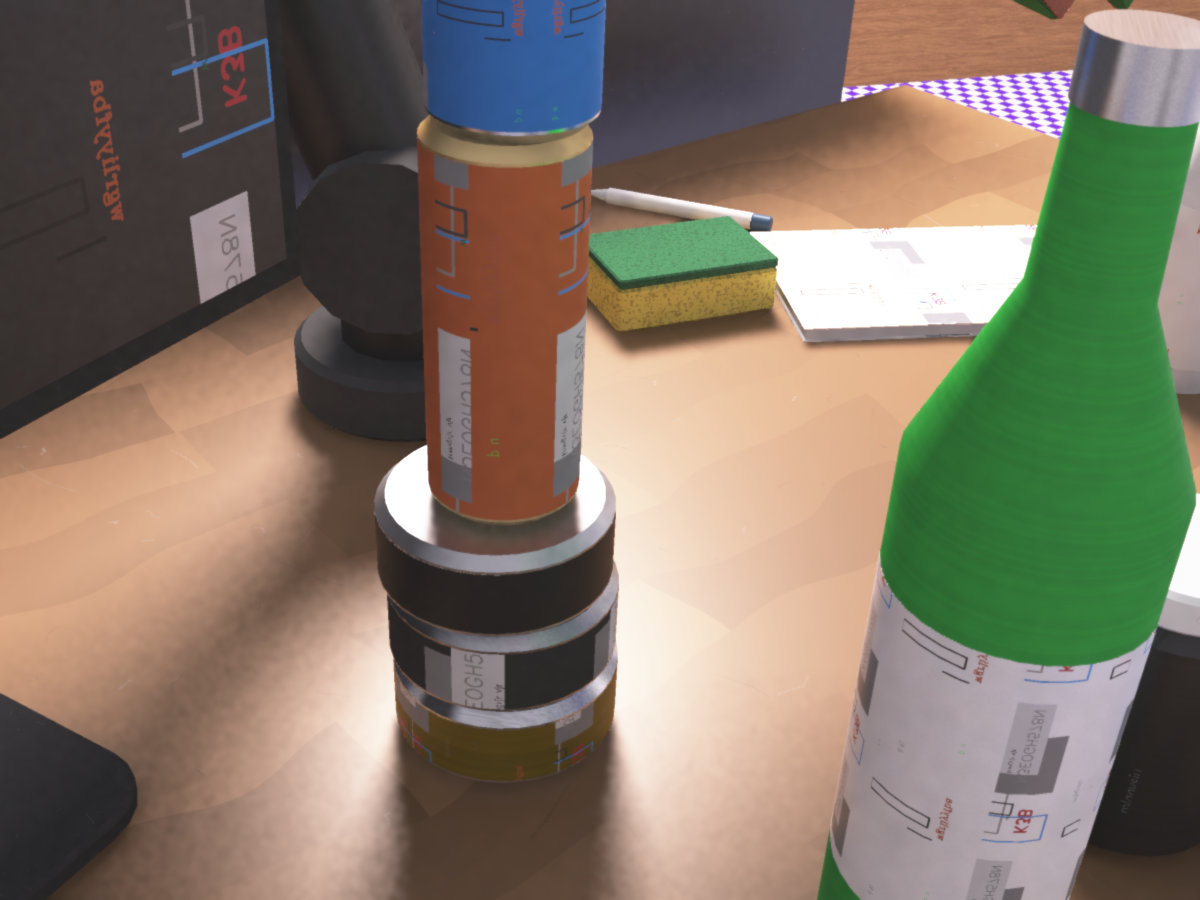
What's the camera depth reading for the sponge at (679, 273)? Answer in a sentence.
Answer: The sponge at (679, 273) lies at roughly 0.817m from the camera.
Which is at less depth: the spot at pixel (24, 175) or the bottle at (1033, 521)? Answer in a sentence.
Answer: Depth-wise, of the spot at pixel (24, 175) and the bottle at (1033, 521), the nearer is the bottle at (1033, 521).
I'm wondering how far the spot at pixel (861, 20) is from the spot at pixel (1004, 638). Answer in a sentence.
Answer: As the crow flies, the spot at pixel (1004, 638) to the spot at pixel (861, 20) is 3.622m.
Which is closer: the spot at pixel (400, 192), the can at (503, 320)? Answer in a sentence.
Answer: In this photo, of the spot at pixel (400, 192) and the can at (503, 320), the one closer to the camera is the can at (503, 320).
From the bottle at (1033, 521), how far is the can at (503, 320)? Answer in a sentence.
Answer: The segment joining the bottle at (1033, 521) and the can at (503, 320) has a length of 0.172m.
Judging from the image, how far is the sponge at (679, 273) from the pen at (682, 208)? Answer in a sentence.
Answer: The segment joining the sponge at (679, 273) and the pen at (682, 208) has a length of 0.159m.
Where along the depth axis is the spot at pixel (848, 765), counting from the camera? Answer in a sentence.
Answer: The distance between the lens and the spot at pixel (848, 765) is 0.428m.
In this picture, how far from the camera is the pen at (682, 208)? Answer in a sentence.
Answer: The pen at (682, 208) is at a depth of 0.964m.
